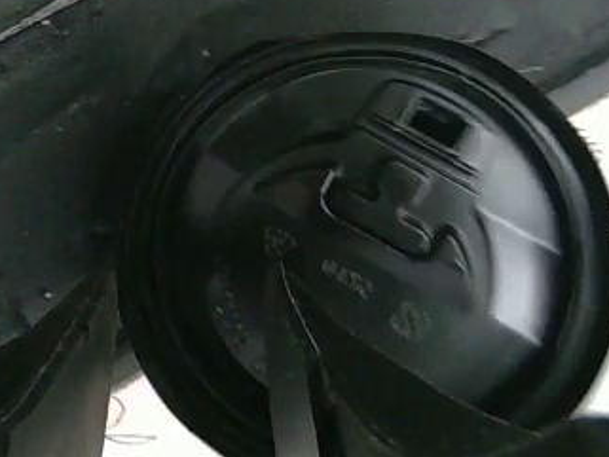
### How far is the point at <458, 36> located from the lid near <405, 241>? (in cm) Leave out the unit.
5.2

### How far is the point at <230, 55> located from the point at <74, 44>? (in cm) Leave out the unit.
3.2

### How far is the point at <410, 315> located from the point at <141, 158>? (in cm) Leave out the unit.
6.3

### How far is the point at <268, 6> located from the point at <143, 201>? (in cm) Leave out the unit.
4.9

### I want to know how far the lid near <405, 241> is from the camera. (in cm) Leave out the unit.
15.2

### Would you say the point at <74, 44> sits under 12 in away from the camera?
yes

